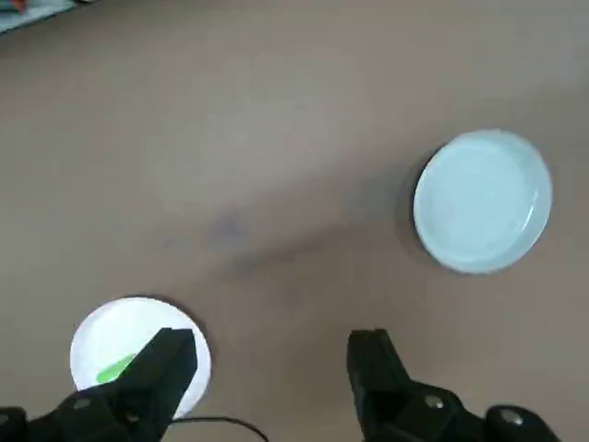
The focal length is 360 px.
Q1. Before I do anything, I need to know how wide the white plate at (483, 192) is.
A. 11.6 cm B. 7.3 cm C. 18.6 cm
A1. C.

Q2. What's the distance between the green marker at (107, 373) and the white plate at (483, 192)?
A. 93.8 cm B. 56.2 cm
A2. B.

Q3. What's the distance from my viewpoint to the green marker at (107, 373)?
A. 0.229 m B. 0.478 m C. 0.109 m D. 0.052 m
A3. B.

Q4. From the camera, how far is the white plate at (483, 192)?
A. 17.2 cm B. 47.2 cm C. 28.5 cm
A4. B.

